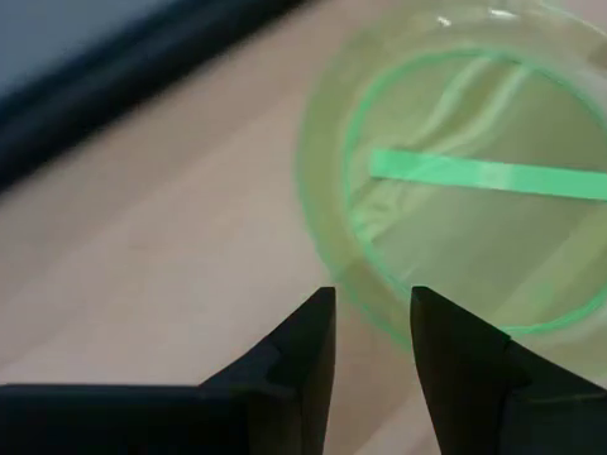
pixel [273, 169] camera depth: 0.163m
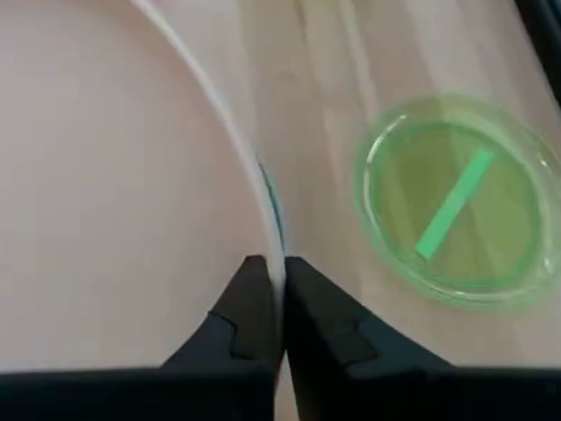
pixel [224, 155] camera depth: 0.108m
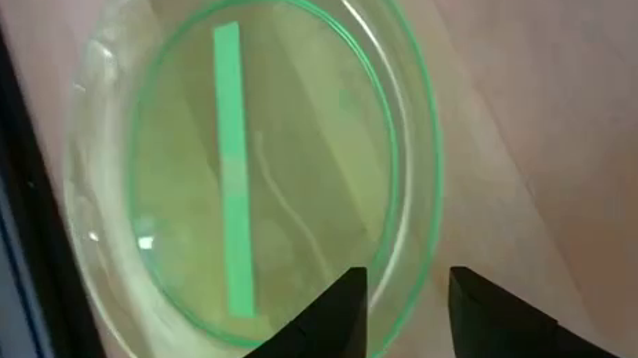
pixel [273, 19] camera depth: 0.143m
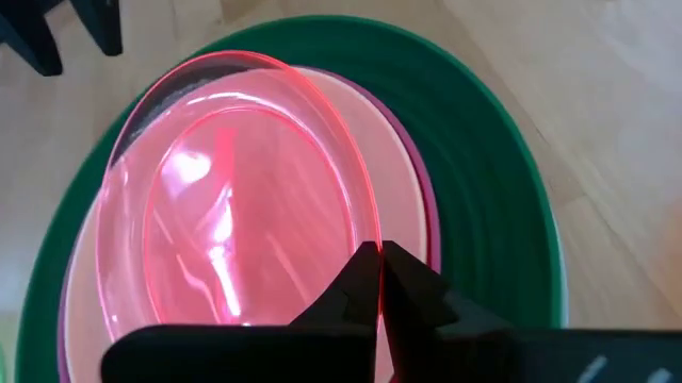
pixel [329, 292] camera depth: 0.070m
